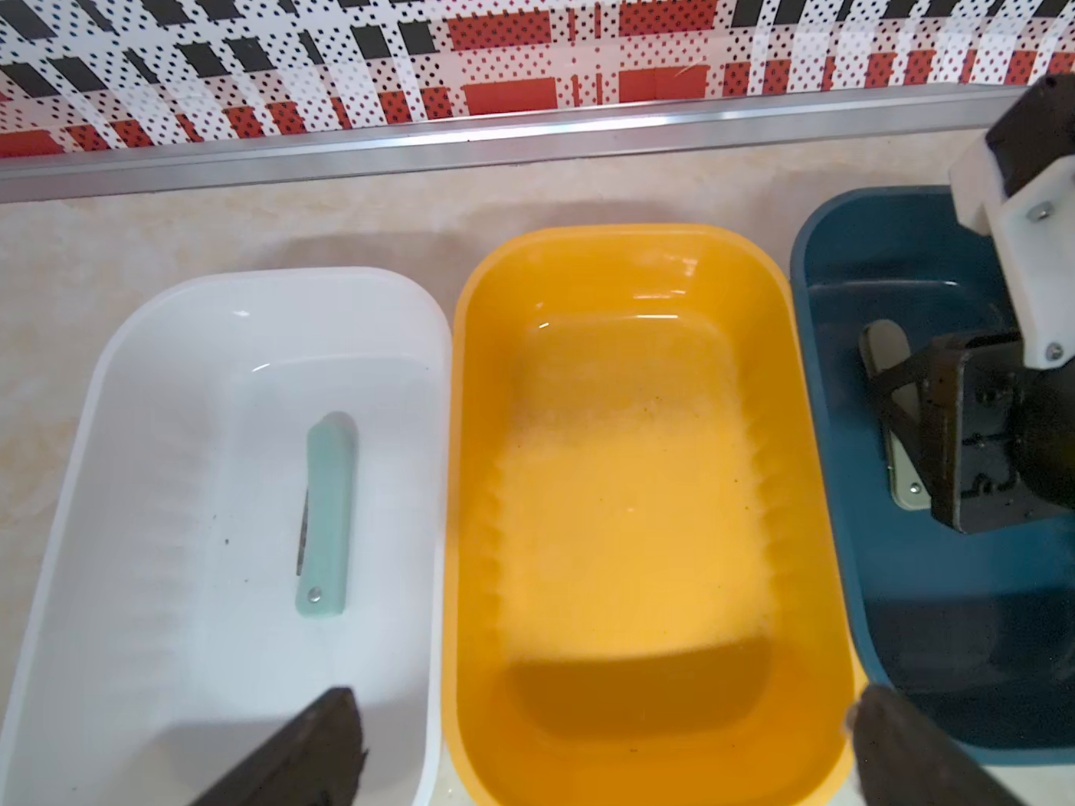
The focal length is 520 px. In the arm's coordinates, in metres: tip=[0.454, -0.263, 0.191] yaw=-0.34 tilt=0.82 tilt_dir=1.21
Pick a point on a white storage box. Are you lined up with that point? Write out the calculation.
White storage box: at (175, 655)
Spot straight below the gripper: (592, 659)
Error right in the picture: about -0.203 m
Error up in the picture: about 0.001 m
Picture right, in the arm's axes = (cos(yaw), sin(yaw)) = (cos(-0.34), sin(-0.34)) = (0.943, -0.333)
Picture up, in the arm's axes = (-sin(yaw), cos(yaw)) = (0.333, 0.943)
Move = error right * picture right + error up * picture up = -0.203 * (0.943, -0.333) + 0.001 * (0.333, 0.943) = (-0.191, 0.069) m
Target = tip + move = (0.454, -0.263) + (-0.191, 0.069) = (0.263, -0.194) m
Length of the move = sqrt((-0.191)^2 + 0.069^2) = 0.203 m
Lined up (within 0.02 m)? 0.203 >= 0.02, so no
